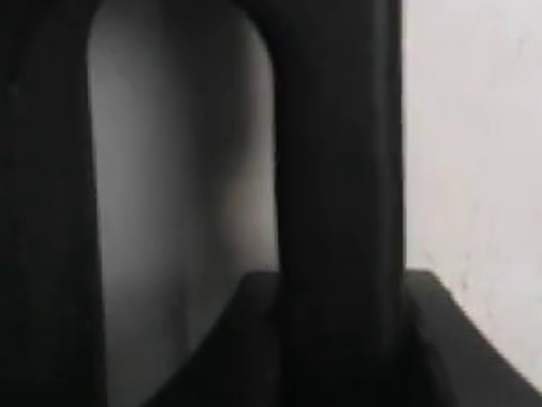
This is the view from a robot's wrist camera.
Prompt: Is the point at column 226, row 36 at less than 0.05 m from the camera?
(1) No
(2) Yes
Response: (1)

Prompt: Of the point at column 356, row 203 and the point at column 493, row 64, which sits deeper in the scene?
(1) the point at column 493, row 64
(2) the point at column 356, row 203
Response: (1)

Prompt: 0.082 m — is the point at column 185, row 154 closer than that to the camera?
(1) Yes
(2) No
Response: (2)

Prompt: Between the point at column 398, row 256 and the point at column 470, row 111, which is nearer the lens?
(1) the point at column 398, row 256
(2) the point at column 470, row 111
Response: (1)

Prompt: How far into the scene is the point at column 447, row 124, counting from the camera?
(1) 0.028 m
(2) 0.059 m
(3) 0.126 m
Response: (3)

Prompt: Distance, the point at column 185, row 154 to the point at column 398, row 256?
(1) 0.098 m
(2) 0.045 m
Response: (2)

